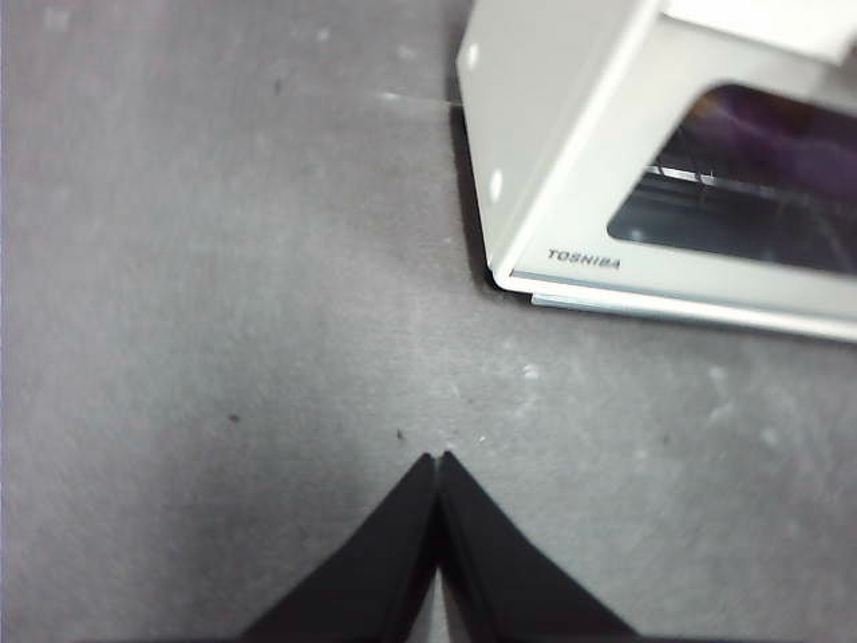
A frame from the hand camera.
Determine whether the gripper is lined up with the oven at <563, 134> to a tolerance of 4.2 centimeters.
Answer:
no
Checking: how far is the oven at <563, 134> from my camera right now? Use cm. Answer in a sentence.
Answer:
Seen from the camera, the oven at <563, 134> lies at a depth of 25.6 centimeters.
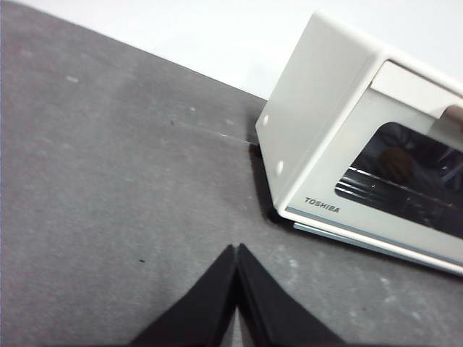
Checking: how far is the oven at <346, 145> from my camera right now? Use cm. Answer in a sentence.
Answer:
Seen from the camera, the oven at <346, 145> lies at a depth of 29.8 centimeters.
